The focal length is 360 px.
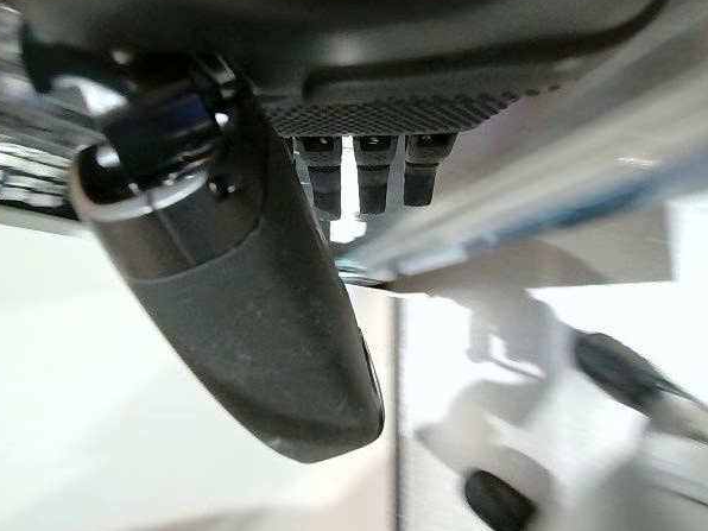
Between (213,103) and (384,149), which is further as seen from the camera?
(384,149)

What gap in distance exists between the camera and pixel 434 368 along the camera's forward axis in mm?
691

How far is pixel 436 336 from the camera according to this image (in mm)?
701

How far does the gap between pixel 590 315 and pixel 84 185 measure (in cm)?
69.6

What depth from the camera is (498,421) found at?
24.64 inches

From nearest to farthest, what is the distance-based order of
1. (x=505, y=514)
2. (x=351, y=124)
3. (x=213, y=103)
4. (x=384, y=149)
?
(x=213, y=103) → (x=351, y=124) → (x=384, y=149) → (x=505, y=514)

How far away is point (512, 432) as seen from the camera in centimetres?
61.3

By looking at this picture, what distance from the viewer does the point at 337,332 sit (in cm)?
7.1

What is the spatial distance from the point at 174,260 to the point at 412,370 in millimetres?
704

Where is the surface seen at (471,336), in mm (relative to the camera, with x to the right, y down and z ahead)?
(220, 135, 672)

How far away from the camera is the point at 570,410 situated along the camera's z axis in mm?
581

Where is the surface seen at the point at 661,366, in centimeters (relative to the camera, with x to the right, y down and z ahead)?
(46.2, 15.3, 54.0)

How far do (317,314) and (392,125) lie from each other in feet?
0.137

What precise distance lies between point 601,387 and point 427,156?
0.610 metres

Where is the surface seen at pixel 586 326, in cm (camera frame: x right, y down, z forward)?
(38.1, 10.0, 59.3)

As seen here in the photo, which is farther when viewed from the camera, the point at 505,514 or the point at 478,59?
the point at 505,514

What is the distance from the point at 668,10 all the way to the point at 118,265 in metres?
0.219

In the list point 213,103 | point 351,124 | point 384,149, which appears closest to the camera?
point 213,103

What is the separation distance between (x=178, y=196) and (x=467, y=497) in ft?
2.425

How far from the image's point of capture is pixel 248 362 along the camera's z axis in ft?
0.217

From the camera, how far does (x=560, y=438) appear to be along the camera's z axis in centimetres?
58.0

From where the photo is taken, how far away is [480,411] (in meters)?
0.642

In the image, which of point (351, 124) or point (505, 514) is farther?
point (505, 514)
